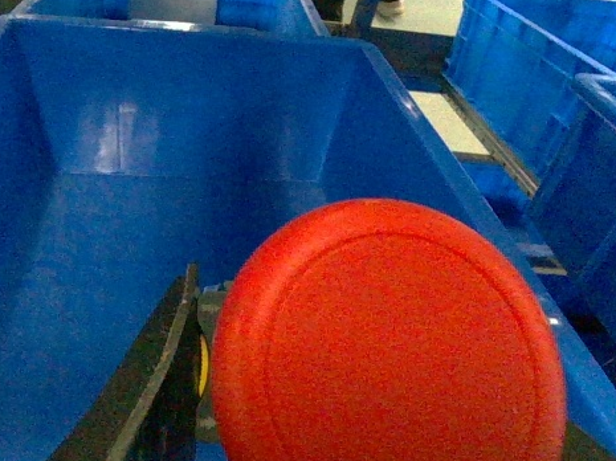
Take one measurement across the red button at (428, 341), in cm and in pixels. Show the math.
Physical size ≈ 4.0 cm
Endpoints: (213, 341), (555, 341)
Size in the image = 555 - 213 = 342 px
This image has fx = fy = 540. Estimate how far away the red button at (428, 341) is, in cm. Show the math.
Distance from the camera = focal length * physical size / size in the image = 540 * 4.0 / 342 = 6.3 cm
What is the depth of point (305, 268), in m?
0.063
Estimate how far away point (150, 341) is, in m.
0.075
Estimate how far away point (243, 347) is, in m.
0.062
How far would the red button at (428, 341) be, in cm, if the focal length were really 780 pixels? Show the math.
Distance from the camera = focal length * physical size / size in the image = 780 * 4.0 / 342 = 9.1 cm
